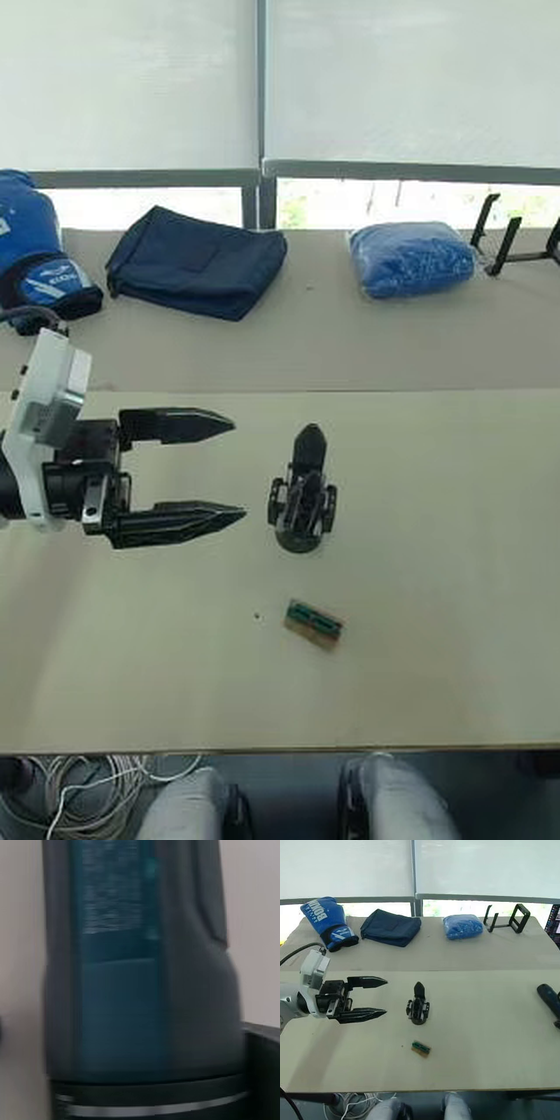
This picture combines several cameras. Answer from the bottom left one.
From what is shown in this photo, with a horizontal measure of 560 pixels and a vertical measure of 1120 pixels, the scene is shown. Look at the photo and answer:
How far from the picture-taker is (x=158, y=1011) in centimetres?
7.1

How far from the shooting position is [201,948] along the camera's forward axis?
0.243 feet

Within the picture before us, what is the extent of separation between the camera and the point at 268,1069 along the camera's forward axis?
80 mm

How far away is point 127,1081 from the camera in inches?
2.79

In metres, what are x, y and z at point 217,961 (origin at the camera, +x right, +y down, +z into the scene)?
(0.013, -0.003, 0.076)

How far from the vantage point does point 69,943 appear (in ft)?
0.240

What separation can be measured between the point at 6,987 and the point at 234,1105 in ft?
0.172

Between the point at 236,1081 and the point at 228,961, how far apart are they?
0.020 meters

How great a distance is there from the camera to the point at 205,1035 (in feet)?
0.241

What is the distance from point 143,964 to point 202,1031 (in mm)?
14

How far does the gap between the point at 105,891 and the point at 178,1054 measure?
28 mm

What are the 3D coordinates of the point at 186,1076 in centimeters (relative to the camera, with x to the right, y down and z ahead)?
(0.7, 1.5, 7.2)

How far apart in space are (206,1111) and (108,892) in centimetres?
3.8

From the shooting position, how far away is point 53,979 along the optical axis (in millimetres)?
75

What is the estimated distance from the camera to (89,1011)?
7.2 cm

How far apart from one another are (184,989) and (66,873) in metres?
0.027

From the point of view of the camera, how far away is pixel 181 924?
72mm

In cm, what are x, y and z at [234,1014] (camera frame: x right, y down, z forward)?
(1.6, 0.6, 7.8)
